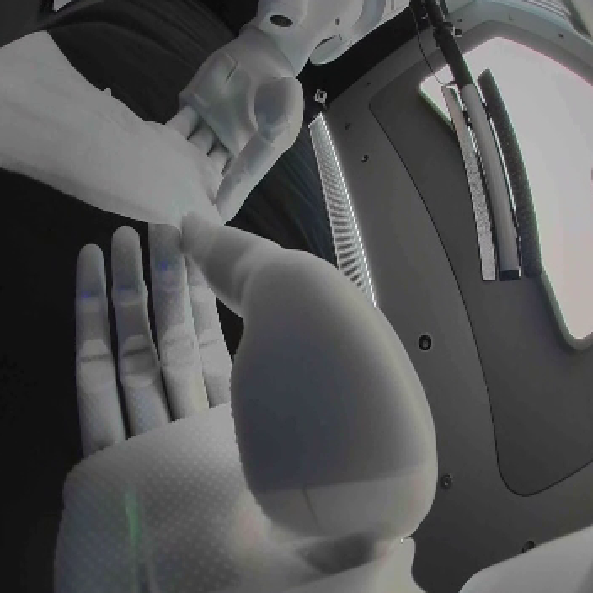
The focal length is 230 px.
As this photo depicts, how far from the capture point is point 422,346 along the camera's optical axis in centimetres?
129.0

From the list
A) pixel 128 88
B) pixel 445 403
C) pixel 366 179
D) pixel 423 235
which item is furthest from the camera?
pixel 366 179

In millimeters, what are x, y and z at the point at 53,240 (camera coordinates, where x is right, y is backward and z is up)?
(-508, -288, 101)

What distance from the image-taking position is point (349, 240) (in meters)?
1.78

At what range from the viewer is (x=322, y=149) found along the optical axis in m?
2.37

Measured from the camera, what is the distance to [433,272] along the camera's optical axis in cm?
136.9

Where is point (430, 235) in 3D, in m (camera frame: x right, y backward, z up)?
(0.943, -1.438, 0.335)

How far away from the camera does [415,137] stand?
5.476 ft

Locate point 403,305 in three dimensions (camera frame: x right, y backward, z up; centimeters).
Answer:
(71.1, -143.2, -4.7)

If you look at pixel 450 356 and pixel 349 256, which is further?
pixel 349 256

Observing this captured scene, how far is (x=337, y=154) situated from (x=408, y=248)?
4.094ft

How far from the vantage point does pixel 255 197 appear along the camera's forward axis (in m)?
1.10

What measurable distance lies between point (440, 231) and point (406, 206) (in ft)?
1.04

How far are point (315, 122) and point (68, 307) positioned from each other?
3086 millimetres

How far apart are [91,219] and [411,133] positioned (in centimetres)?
224.0

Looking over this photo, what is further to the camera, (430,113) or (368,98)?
(368,98)

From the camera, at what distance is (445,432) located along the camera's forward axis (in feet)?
3.53

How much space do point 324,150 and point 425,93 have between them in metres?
1.17

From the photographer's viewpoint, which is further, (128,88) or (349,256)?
(349,256)

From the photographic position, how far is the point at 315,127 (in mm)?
2601

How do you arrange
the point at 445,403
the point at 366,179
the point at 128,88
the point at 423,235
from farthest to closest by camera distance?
the point at 366,179, the point at 423,235, the point at 445,403, the point at 128,88

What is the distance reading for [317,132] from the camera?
2.56 m

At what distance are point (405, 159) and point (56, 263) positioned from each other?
2.18 metres
